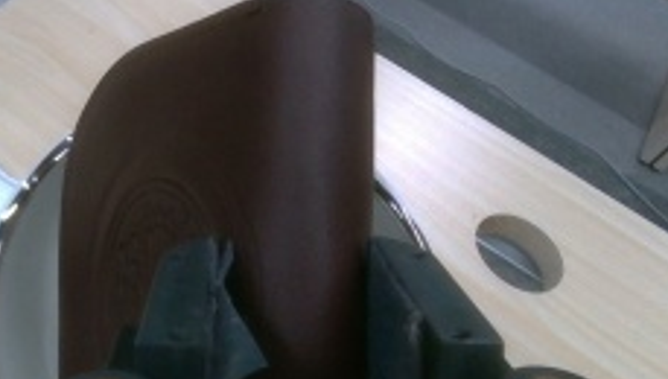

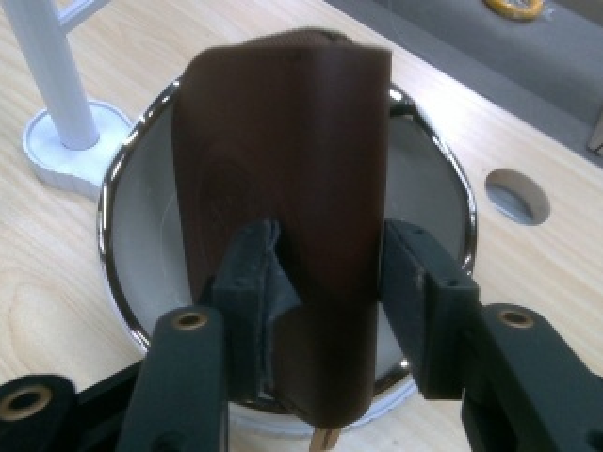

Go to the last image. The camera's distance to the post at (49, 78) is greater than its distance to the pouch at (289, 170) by 10.5 cm.
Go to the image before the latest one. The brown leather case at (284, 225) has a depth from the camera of 9.6 cm.
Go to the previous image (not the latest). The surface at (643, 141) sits 175.2 cm from the camera.
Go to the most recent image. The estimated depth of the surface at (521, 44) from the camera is 177.6 cm.
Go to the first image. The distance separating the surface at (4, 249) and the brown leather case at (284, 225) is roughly 10.0 cm.
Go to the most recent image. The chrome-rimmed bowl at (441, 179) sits 14.6 cm from the camera.
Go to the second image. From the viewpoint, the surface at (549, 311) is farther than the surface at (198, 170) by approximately 12.4 cm.
